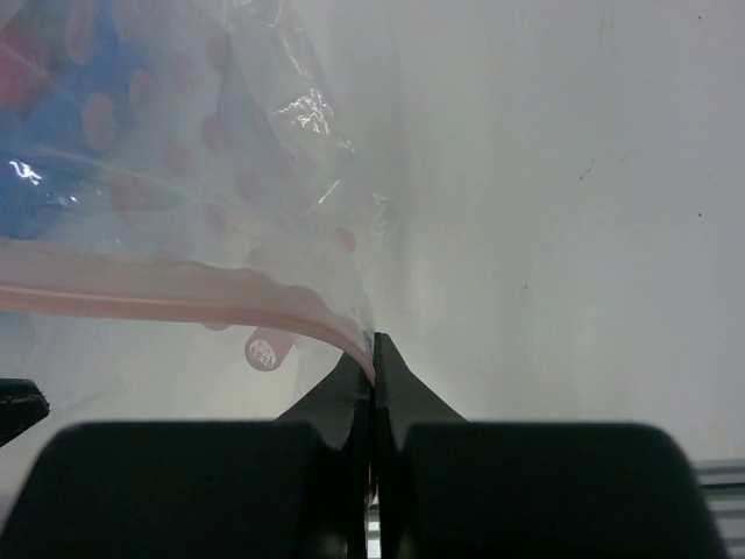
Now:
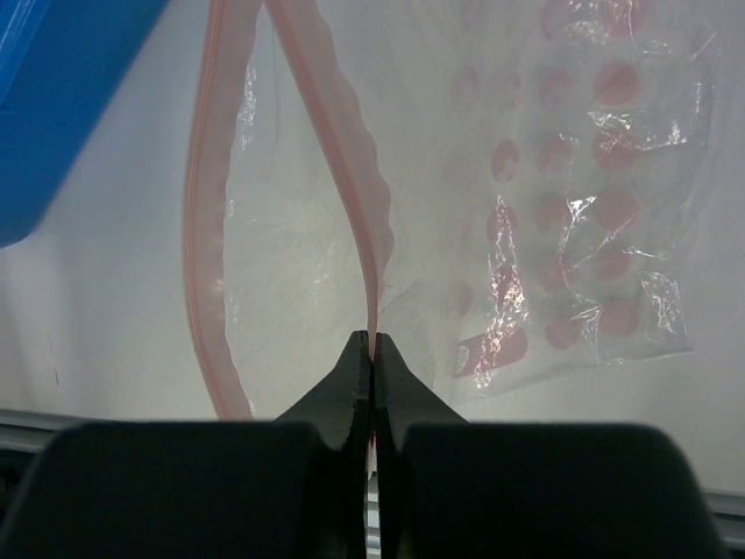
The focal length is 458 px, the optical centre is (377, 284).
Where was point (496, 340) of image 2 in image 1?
hidden
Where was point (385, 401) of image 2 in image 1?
on the gripper
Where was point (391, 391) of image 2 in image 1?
on the gripper
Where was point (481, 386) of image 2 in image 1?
hidden
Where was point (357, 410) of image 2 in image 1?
on the gripper
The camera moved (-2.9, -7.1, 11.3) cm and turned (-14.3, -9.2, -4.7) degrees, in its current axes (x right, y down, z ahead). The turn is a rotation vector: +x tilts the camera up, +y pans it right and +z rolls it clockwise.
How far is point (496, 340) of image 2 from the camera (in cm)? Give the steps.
Same point in image 1: hidden, so can't triangulate
Depth by eye ~ 34.8 cm
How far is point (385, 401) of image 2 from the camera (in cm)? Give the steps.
Same point in image 1: it moves with the camera, so can't triangulate
Depth by eye ~ 9.0 cm
